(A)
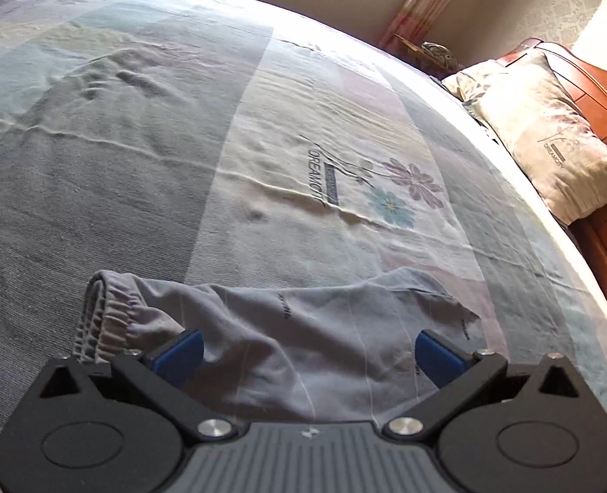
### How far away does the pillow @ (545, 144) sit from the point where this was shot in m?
0.805 m

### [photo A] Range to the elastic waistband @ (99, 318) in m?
0.132 m

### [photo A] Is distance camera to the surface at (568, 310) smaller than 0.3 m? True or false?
False

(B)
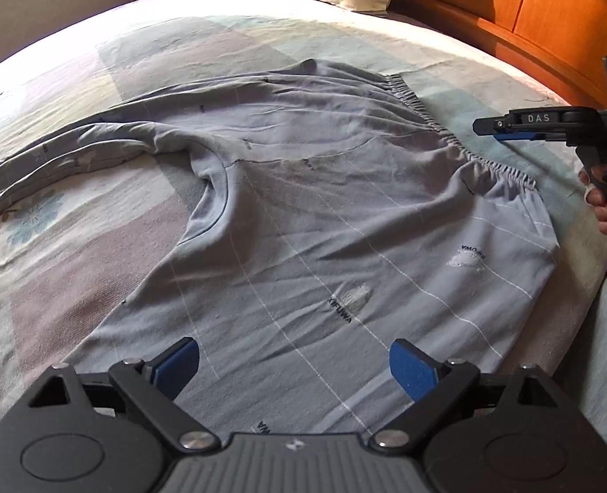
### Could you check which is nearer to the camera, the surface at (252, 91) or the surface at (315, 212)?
The surface at (315, 212)

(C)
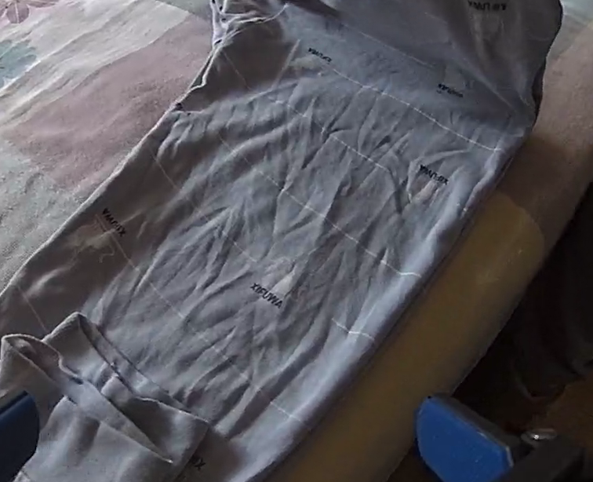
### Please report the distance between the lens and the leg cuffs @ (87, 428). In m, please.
0.209 m

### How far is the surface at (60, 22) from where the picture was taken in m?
0.417 m

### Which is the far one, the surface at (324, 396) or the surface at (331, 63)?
The surface at (331, 63)

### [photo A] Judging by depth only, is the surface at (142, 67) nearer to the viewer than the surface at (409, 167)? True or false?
True

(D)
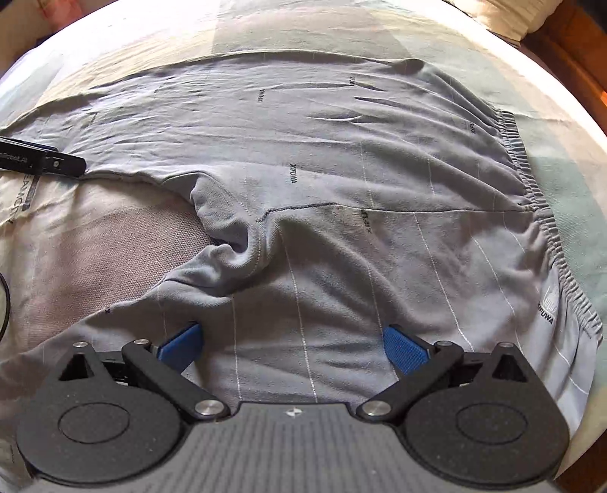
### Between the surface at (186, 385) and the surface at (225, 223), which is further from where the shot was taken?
The surface at (225, 223)

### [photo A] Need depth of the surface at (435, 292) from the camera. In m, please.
0.273 m

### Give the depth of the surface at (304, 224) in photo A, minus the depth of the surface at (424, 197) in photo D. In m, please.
0.122 m

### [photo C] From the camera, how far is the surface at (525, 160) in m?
0.343 m

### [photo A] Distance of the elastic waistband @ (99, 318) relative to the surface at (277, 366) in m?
0.101 m

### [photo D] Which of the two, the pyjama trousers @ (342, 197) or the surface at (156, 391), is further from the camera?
The pyjama trousers @ (342, 197)

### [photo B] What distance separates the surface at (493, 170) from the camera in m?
0.275 m

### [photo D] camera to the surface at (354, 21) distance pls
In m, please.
0.295 m

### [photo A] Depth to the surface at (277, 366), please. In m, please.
0.177 m

